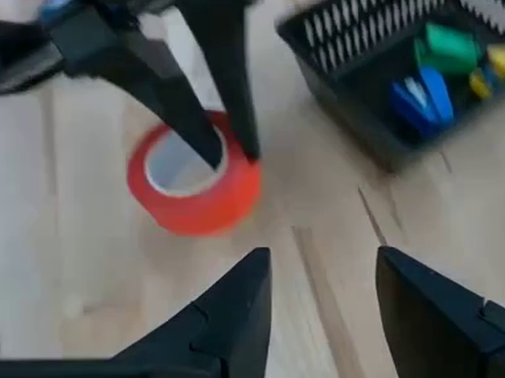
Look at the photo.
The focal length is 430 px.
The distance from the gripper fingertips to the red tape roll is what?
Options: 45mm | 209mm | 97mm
97mm

